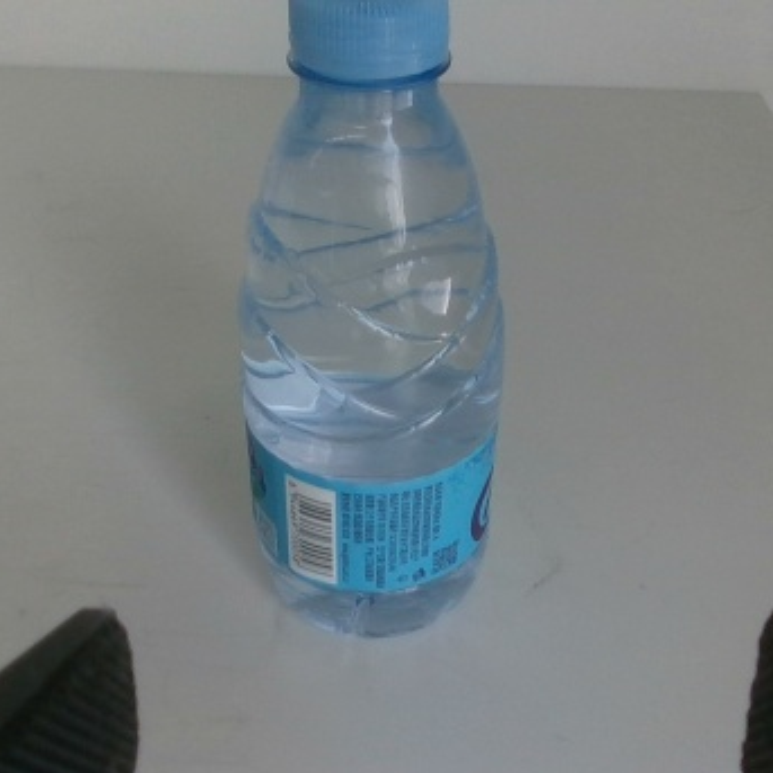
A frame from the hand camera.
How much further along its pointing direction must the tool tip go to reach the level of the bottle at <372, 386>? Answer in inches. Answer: 4.5 inches.
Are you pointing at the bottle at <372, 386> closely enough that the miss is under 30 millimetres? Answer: Yes.
